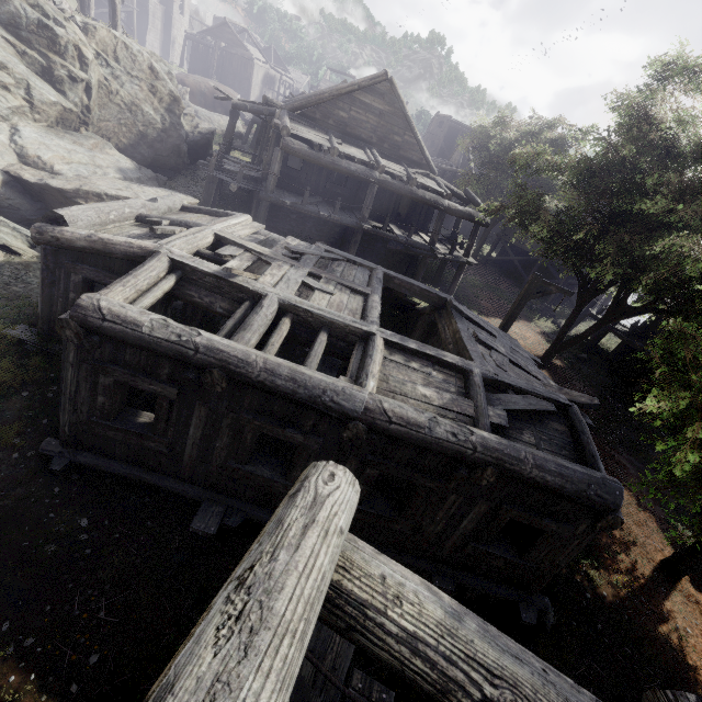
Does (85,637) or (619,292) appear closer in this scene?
(85,637)

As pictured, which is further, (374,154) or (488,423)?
(374,154)

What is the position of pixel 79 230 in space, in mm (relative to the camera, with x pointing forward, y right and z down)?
(6895, -5332, -2359)

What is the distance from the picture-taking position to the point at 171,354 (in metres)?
5.12

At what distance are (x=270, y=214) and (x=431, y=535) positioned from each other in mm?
16564

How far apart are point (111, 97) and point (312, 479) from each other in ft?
72.1

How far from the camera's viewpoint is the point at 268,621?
1230mm

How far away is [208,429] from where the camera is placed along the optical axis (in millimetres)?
5801

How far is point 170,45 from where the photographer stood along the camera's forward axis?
2334 inches

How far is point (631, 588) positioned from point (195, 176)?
27752 mm

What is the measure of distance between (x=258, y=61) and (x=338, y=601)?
67127mm

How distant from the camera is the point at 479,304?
76.3ft

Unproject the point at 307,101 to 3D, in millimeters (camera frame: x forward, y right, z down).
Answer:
(16141, -1992, -11475)

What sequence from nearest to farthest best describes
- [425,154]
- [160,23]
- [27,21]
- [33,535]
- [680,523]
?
[33,535]
[680,523]
[27,21]
[425,154]
[160,23]

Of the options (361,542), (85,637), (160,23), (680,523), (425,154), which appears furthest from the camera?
(160,23)

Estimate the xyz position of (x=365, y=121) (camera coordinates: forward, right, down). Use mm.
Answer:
(17203, 726, -11263)

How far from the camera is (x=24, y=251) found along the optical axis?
10.3 metres

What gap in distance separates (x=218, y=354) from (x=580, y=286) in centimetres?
1752

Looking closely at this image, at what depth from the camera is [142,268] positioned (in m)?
6.25

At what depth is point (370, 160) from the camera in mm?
16250

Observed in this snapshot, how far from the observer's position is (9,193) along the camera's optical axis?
1099 cm

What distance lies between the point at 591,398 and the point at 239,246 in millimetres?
9437

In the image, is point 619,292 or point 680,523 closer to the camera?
point 680,523
